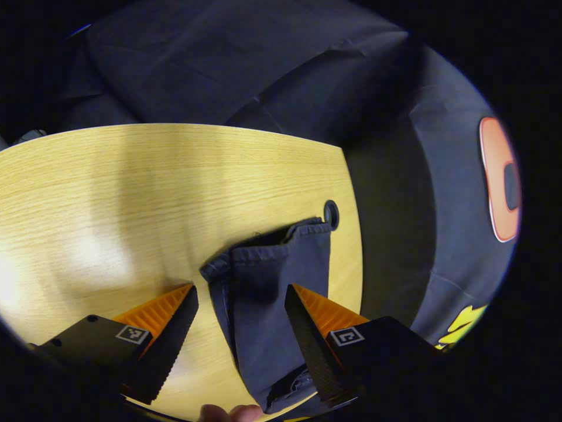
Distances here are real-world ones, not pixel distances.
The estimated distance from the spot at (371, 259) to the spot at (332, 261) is 167 mm.
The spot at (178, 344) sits 77 mm from the camera.
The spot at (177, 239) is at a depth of 129 mm.
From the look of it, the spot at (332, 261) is 300 mm from the camera.
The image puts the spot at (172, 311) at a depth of 87 mm.
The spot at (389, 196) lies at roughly 344 mm from the camera.
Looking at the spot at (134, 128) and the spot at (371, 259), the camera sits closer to the spot at (134, 128).
